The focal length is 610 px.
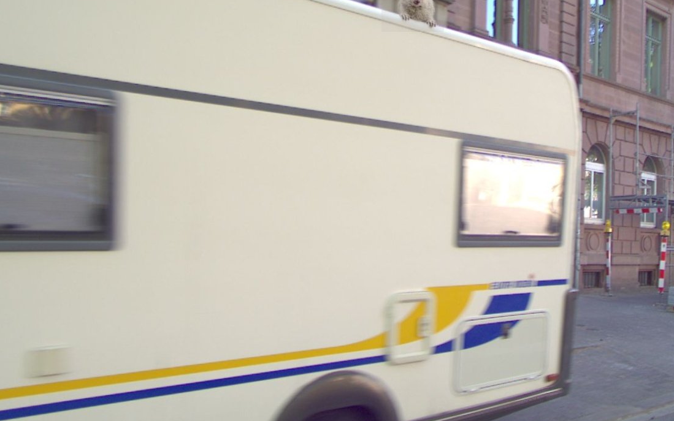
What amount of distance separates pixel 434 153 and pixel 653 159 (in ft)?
52.3

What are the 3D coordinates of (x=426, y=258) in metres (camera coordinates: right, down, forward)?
(0.53, 0.28, 3.56)

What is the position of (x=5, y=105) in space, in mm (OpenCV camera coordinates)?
(-1251, -379, 2500)

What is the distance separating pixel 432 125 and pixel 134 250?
68.2 inches

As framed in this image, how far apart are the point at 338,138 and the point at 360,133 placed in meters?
0.15

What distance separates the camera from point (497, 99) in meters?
3.82

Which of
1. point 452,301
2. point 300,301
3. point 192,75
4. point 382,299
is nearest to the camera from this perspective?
point 192,75

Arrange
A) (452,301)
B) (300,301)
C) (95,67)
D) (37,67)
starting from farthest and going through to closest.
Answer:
1. (452,301)
2. (300,301)
3. (95,67)
4. (37,67)

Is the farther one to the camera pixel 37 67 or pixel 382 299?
pixel 382 299

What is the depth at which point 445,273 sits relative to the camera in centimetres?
363

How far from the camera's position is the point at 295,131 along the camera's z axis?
10.2 ft

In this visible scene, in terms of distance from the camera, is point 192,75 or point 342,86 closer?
point 192,75

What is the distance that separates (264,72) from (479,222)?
165cm

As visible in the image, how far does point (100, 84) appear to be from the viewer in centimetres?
258

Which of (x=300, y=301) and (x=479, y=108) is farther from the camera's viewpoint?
(x=479, y=108)

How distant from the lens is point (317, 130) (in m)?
3.15

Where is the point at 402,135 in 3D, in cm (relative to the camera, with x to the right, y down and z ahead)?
(38, -41, 345)

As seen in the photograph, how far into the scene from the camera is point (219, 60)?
287 cm

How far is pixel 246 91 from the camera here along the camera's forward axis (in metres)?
2.95

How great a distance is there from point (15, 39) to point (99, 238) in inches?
30.3

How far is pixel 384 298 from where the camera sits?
11.2 ft

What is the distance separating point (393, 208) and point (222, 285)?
1.05m

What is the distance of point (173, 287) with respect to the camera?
279 cm
